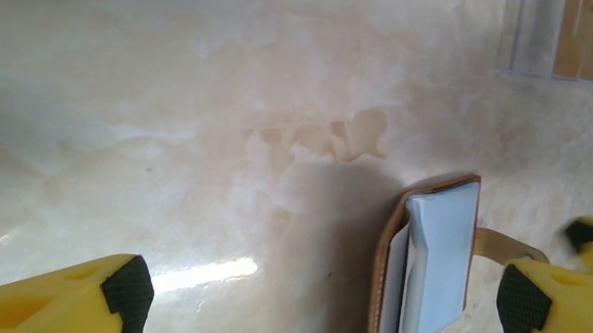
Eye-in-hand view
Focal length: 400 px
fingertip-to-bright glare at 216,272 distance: 81 mm.
